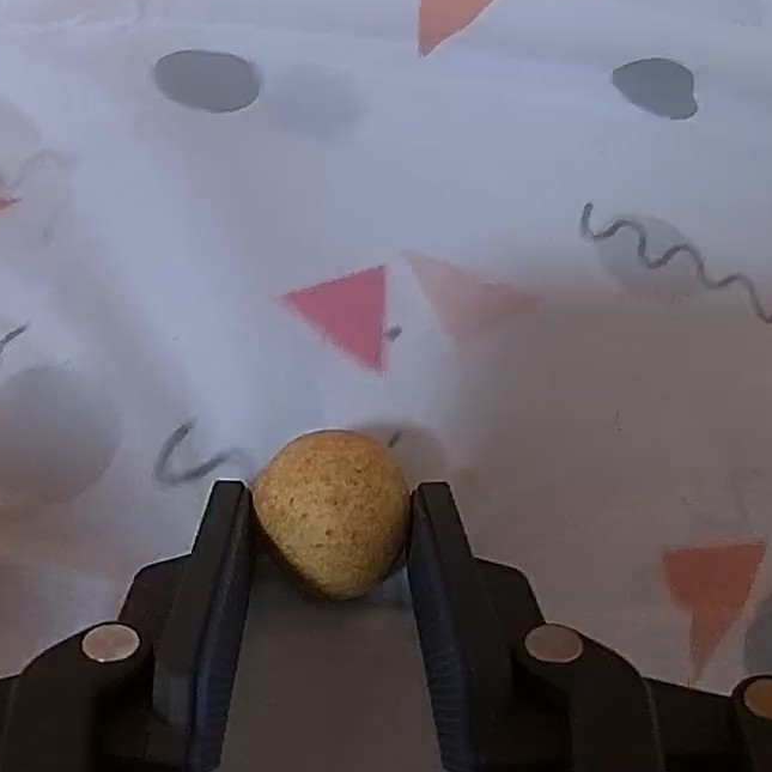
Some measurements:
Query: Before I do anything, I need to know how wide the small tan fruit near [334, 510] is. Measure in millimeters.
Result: About 26 mm across.
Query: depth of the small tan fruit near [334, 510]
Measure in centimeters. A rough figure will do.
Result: It's 11 cm away.
